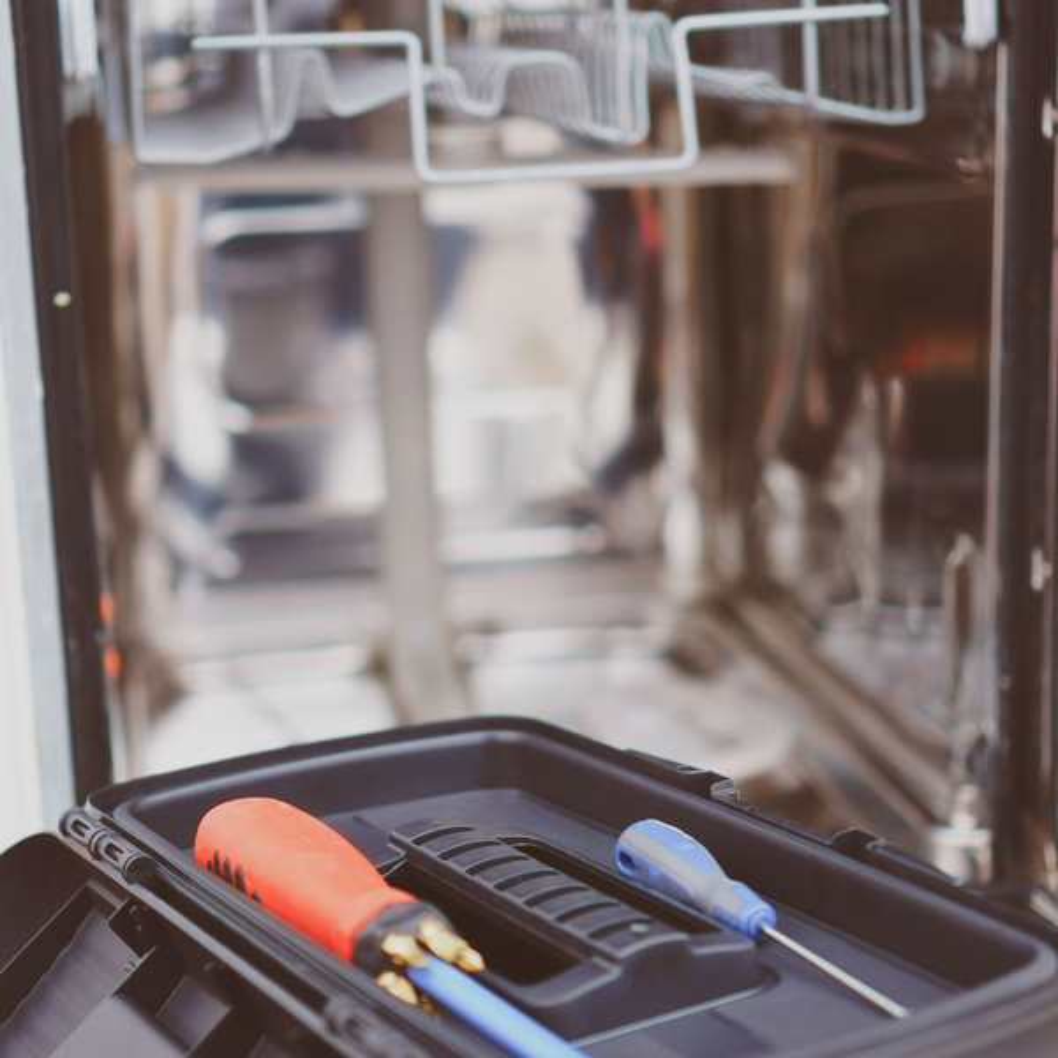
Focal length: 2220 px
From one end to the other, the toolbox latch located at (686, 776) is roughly 5.3cm.
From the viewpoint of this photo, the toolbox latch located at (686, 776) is 97.0cm away.
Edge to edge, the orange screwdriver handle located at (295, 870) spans 4.1cm.
